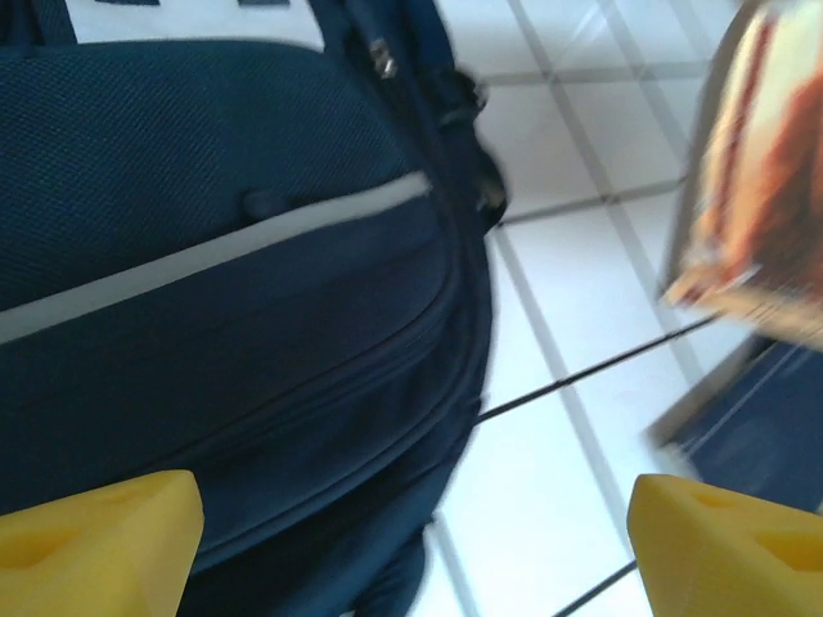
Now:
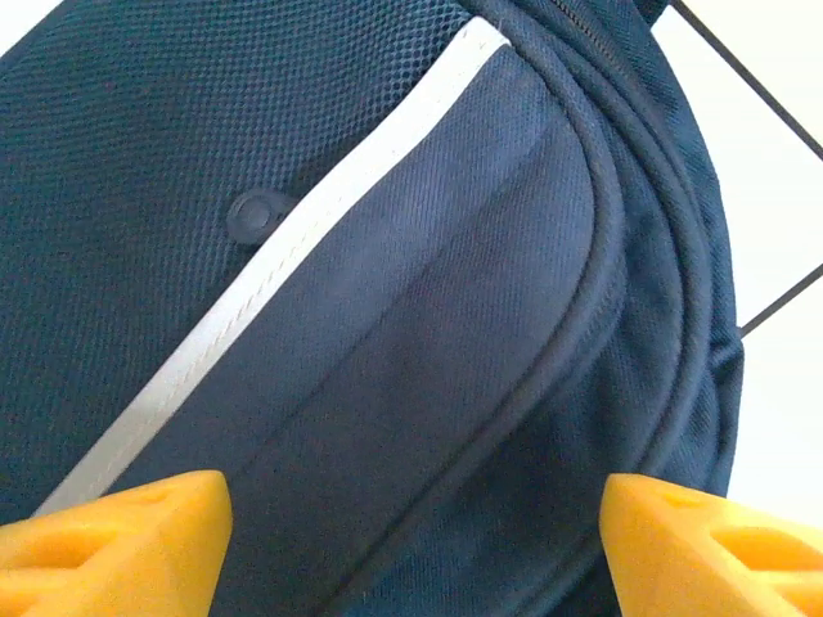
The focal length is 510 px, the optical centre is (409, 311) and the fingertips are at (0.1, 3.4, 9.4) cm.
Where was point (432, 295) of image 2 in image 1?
[350, 286]
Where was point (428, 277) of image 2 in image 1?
[352, 277]
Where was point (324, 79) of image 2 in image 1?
[326, 160]
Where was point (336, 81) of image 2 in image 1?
[333, 164]
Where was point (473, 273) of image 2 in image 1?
[376, 284]
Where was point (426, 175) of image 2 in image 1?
[371, 229]
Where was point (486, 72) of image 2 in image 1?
[412, 198]
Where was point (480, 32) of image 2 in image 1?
[421, 179]
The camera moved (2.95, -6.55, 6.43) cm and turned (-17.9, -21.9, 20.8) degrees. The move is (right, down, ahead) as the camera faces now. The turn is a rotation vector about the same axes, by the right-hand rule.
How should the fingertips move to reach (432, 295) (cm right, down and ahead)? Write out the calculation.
Match in image 1: (350, 286)
Lens distortion: small
Without the rotation = (350, 286) rotated by (17.9, 21.9, -20.8) degrees = (511, 105)
Shift in y = 105 - 295 = -190 px
Pixels from centre = 105 - 311 = -206 px
Depth = (focal length · move down - pixels from centre · move ahead) / shift = (510 · (-6.55) - (-206) · 6.43) / (-190) = (-3340.5 - (-1324.58)) / (-190) = -2015.92 / (-190) = 10.6 cm
Right of the camera = (x - centre x) · depth / focal length = (432 - 409) · 10.6 / 510 = 0.5 cm
Down from the camera = (y - centre y) · depth / focal length = (295 - 311) · 10.6 / 510 = -0.3 cm
From the fingertips = (right, down, depth) - fingertips = (0.5, -0.3, 10.6) - (0.1, 3.4, 9.4) = (0.4, -3.7, 1.2) cm
Is that point where the fingertips would close? no
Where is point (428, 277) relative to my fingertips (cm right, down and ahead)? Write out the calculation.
Match in image 1: (352, 277)
Lens distortion: small
Without the rotation = (352, 277) rotated by (17.9, 21.9, -20.8) degrees = (510, 94)
Shift in y = 94 - 277 = -183 px
Pixels from centre = 94 - 311 = -217 px
Depth = (focal length · move down - pixels from centre · move ahead) / shift = (510 · (-6.55) - (-217) · 6.43) / (-183) = (-3340.5 - (-1395.31)) / (-183) = -1945.19 / (-183) = 10.6 cm
Right of the camera = (x - centre x) · depth / focal length = (428 - 409) · 10.6 / 510 = 0.4 cm
Down from the camera = (y - centre y) · depth / focal length = (277 - 311) · 10.6 / 510 = -0.7 cm
From the fingertips = (right, down, depth) - fingertips = (0.4, -0.7, 10.6) - (0.1, 3.4, 9.4) = (0.3, -4.1, 1.2) cm
Is that point where the fingertips would close? no
